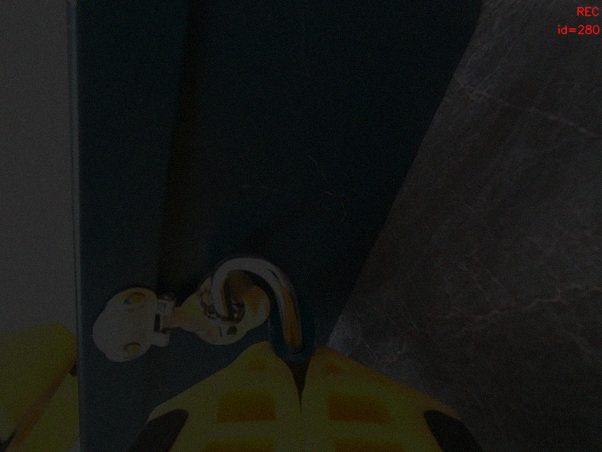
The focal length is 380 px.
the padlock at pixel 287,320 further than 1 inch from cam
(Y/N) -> Y
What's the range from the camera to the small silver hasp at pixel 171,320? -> 3.3 inches
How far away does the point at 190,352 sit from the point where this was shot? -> 3.9 inches
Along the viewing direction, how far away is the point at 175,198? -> 2.8 inches
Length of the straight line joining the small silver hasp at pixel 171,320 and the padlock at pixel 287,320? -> 1.0 inches
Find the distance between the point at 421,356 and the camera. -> 3.7 inches
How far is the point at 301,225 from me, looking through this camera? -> 3.6 inches
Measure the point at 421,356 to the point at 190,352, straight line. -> 2.3 inches
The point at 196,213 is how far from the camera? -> 3.0 inches
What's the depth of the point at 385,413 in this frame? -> 2.7 inches
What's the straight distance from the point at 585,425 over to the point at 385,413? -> 1.3 inches
